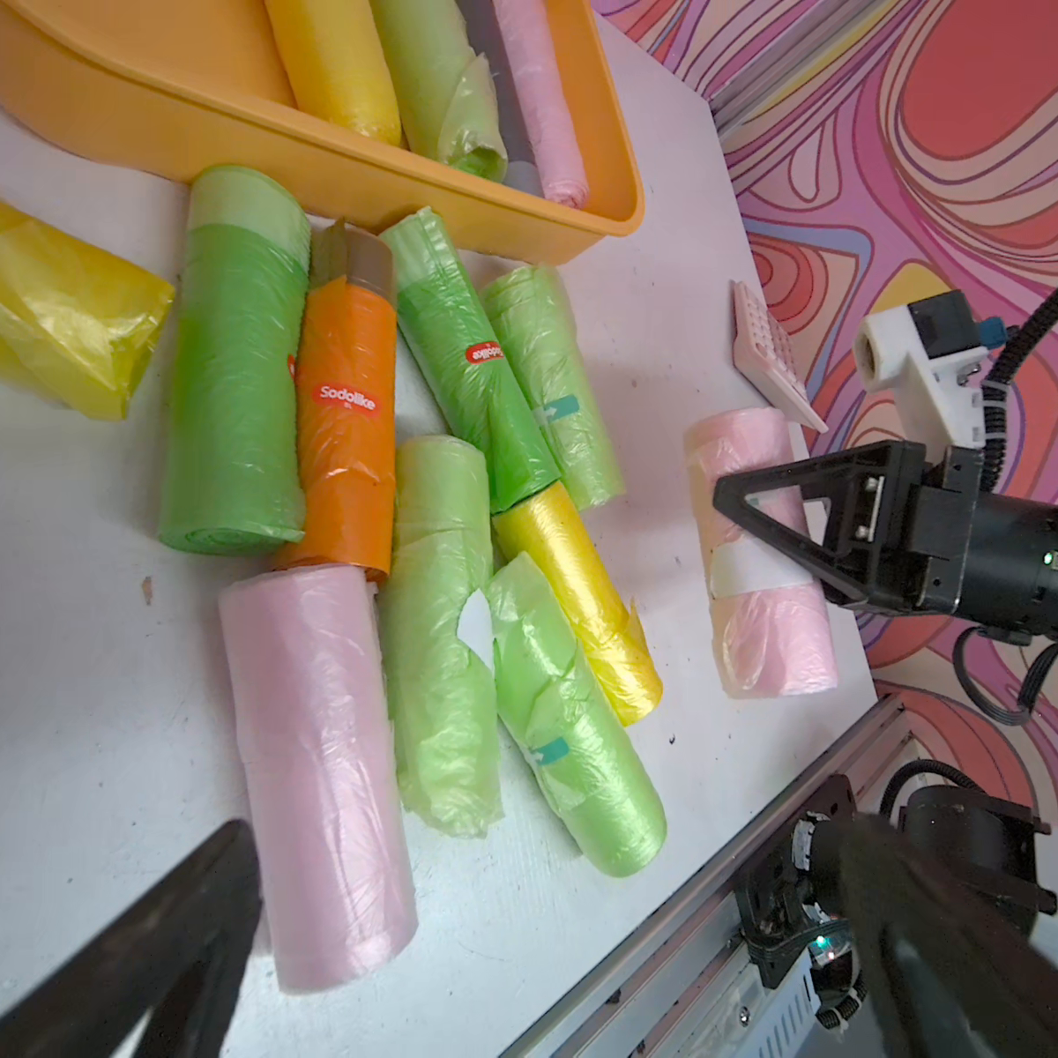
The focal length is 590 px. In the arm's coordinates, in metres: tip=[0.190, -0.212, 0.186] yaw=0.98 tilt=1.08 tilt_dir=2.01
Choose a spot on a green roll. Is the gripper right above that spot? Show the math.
Green roll: pixel (555, 711)
Where the gripper would land: (207, 810)
Gap right in the picture ~ 0.131 m
Gap up in the picture ~ 0.037 m
Picture right, in the arm's axes = (cos(yaw), sin(yaw)) = (cos(0.98), sin(0.98)) = (0.557, 0.830)
Picture up, in the arm's axes = (-sin(yaw), cos(yaw)) = (-0.830, 0.557)
Move = gap right * picture right + gap up * picture up = 0.131 * (0.557, 0.830) + 0.037 * (-0.830, 0.557) = (0.042, 0.129) m
Target = tip + move = (0.190, -0.212) + (0.042, 0.129) = (0.232, -0.083) m
Length of the move = sqrt(0.042**2 + 0.129**2) = 0.136 m
Lined up (within 0.02 m)? 0.136 >= 0.02, so no
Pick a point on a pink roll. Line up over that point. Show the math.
Pink roll: pixel (315, 740)
Where the gripper would land: (207, 810)
Gap right in the picture ~ 0.016 m
Gap up in the picture ~ 0.021 m
Picture right, in the arm's axes = (cos(yaw), sin(yaw)) = (cos(0.98), sin(0.98)) = (0.557, 0.830)
Picture up, in the arm's axes = (-sin(yaw), cos(yaw)) = (-0.830, 0.557)
Move = gap right * picture right + gap up * picture up = 0.016 * (0.557, 0.830) + 0.021 * (-0.830, 0.557) = (-0.009, 0.025) m
Target = tip + move = (0.190, -0.212) + (-0.009, 0.025) = (0.181, -0.187) m
Length of the move = sqrt((-0.009)**2 + 0.025**2) = 0.027 m
Already lined up (within 0.02 m)? 0.027 >= 0.02, so no
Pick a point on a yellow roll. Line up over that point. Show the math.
Yellow roll: pixel (538, 531)
Where the gripper would land: (207, 810)
Gap right in the picture ~ 0.123 m
Gap up in the picture ~ 0.121 m
Picture right, in the arm's axes = (cos(yaw), sin(yaw)) = (cos(0.98), sin(0.98)) = (0.557, 0.830)
Picture up, in the arm's axes = (-sin(yaw), cos(yaw)) = (-0.830, 0.557)
Move = gap right * picture right + gap up * picture up = 0.123 * (0.557, 0.830) + 0.121 * (-0.830, 0.557) = (-0.032, 0.169) m
Target = tip + move = (0.190, -0.212) + (-0.032, 0.169) = (0.158, -0.043) m
Length of the move = sqrt((-0.032)**2 + 0.169**2) = 0.172 m
Already lined up (within 0.02 m)? 0.172 >= 0.02, so no
